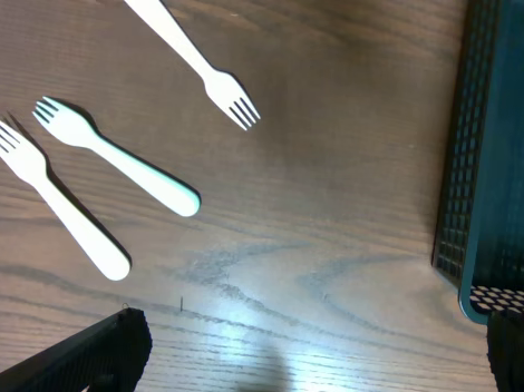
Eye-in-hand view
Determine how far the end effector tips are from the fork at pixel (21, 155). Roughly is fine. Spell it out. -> Three hundred twenty-four millimetres.
